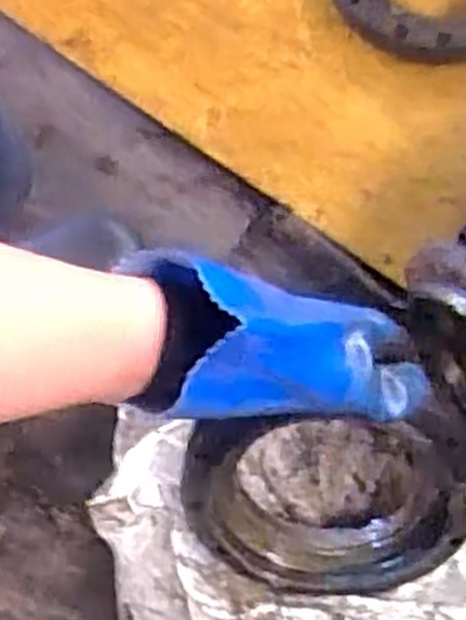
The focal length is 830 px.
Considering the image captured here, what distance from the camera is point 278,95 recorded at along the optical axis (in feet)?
2.49

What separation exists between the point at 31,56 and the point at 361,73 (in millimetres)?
312

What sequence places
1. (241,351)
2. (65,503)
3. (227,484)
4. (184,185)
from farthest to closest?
(184,185) > (65,503) > (227,484) > (241,351)

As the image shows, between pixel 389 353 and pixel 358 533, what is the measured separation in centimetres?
16.7

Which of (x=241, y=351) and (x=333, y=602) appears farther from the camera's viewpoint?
(x=333, y=602)

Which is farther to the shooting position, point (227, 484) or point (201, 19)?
point (201, 19)

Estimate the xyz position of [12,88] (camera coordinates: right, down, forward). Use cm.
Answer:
(-20.4, -20.6, 76.2)

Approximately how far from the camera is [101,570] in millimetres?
645

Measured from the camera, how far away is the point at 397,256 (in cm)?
71.7

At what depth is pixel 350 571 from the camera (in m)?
0.61

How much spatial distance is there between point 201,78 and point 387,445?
374mm

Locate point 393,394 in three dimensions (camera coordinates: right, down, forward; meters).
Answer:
(0.093, 0.048, 0.487)

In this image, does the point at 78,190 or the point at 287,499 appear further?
the point at 78,190

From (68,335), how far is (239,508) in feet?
0.92

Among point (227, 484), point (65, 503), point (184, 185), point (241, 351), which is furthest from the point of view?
point (184, 185)

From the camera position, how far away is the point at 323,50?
769mm

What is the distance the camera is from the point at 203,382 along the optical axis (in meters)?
0.40

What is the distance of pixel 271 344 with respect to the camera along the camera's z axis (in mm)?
403

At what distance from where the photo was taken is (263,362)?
411 millimetres

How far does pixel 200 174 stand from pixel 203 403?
362mm

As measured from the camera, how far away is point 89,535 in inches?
25.85

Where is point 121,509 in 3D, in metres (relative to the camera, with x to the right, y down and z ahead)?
(-0.067, 0.119, 0.523)

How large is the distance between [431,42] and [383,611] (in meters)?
0.48
